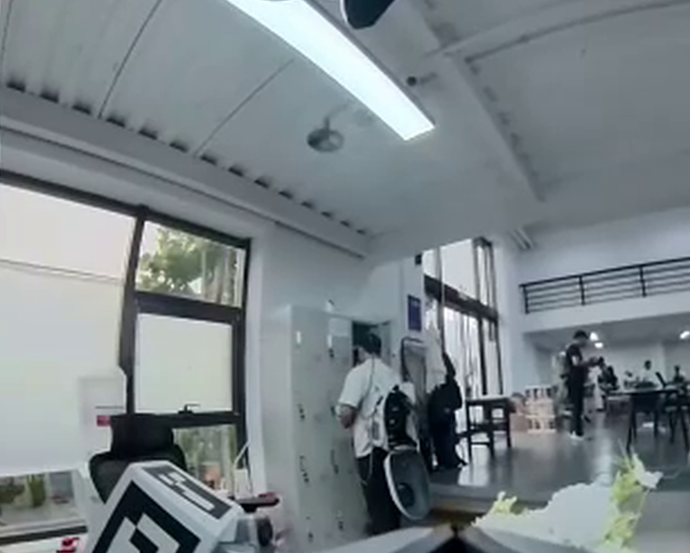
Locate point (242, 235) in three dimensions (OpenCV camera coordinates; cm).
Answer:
(-90.7, -36.6, 319.1)

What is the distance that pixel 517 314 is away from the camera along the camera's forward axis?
14.239ft

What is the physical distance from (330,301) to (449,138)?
1713 millimetres

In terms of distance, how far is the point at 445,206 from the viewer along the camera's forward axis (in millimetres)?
3196

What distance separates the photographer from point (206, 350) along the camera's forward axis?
280.6 cm

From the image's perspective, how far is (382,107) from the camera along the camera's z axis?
1.70 meters

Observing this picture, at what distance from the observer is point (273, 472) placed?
2.37m

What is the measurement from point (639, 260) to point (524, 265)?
170.2cm

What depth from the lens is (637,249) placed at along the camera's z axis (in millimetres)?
3637

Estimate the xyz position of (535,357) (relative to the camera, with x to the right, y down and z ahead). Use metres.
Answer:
(2.635, 1.080, 4.134)

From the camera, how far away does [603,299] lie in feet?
12.31

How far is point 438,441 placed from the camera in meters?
3.06

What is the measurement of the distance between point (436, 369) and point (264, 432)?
186.0 centimetres

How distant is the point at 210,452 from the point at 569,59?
3627mm

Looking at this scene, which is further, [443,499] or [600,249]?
[600,249]

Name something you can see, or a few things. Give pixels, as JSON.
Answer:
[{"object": "flowers", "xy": [580, 515]}]

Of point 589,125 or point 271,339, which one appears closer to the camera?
point 589,125

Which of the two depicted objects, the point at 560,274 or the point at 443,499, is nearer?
the point at 443,499
